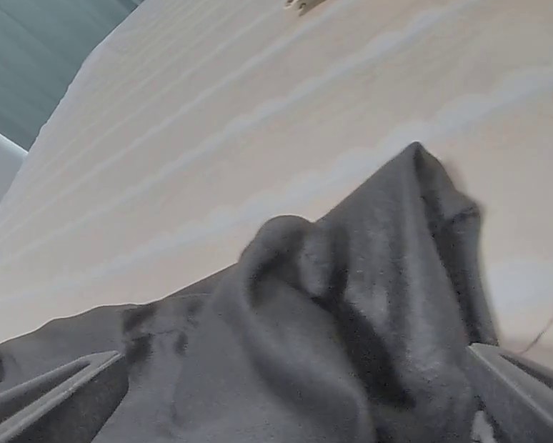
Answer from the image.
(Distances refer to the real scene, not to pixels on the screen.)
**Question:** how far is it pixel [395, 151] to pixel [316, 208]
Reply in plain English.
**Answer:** The distance is about 4.7 cm.

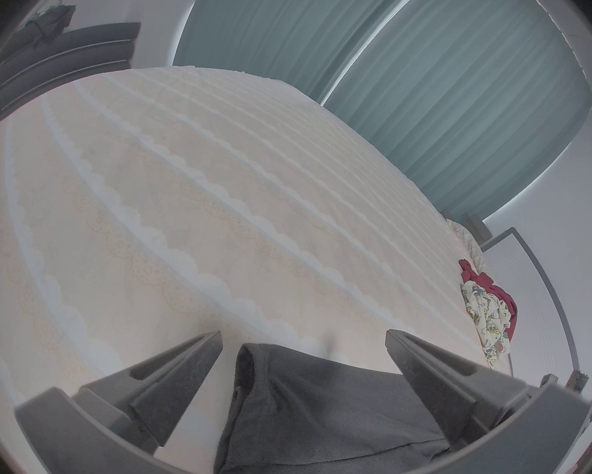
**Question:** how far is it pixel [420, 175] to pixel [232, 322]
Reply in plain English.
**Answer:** The distance is about 168.0 cm.

